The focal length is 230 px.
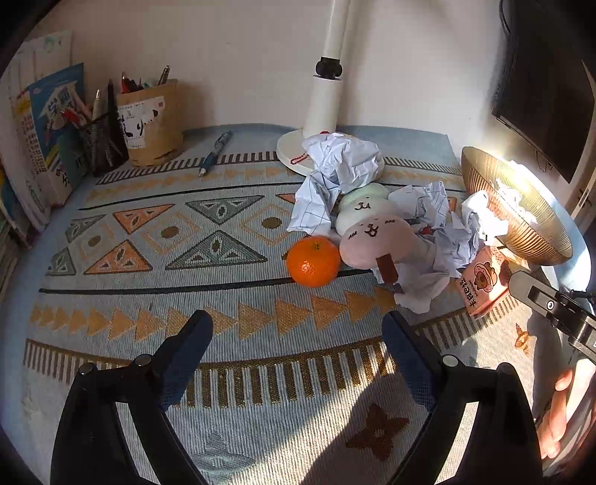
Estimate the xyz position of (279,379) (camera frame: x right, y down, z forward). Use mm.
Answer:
(-10, 82, 127)

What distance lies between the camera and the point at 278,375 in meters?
0.129

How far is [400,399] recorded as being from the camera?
119 millimetres

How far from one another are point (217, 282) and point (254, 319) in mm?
42

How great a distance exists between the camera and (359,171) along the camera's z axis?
18.7 centimetres

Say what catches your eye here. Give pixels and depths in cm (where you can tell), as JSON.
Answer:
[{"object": "pink carton", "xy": [481, 280], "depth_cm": 14.9}, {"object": "mesh cup", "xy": [100, 143]}, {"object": "green plush", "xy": [363, 193], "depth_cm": 19.4}, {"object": "white lamp", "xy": [326, 97], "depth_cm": 26.4}, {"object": "monitor", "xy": [544, 75]}, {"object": "paper pen cup", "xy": [149, 123], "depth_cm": 22.8}]

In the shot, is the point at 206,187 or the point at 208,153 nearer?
the point at 206,187

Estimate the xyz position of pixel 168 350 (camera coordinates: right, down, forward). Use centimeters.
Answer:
(-4.9, 3.9, 7.2)

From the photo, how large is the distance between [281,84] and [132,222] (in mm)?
304

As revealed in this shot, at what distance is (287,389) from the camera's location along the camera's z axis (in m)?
0.123

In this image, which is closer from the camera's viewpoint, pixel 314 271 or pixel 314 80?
pixel 314 271

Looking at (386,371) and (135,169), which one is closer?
(386,371)

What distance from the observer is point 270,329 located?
14.9 centimetres

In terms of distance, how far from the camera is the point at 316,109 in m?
0.280

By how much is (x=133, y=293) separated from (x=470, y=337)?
292mm

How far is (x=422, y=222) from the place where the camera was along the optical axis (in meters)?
0.173

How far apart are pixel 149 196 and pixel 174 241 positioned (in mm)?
95

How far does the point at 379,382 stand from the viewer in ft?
0.421
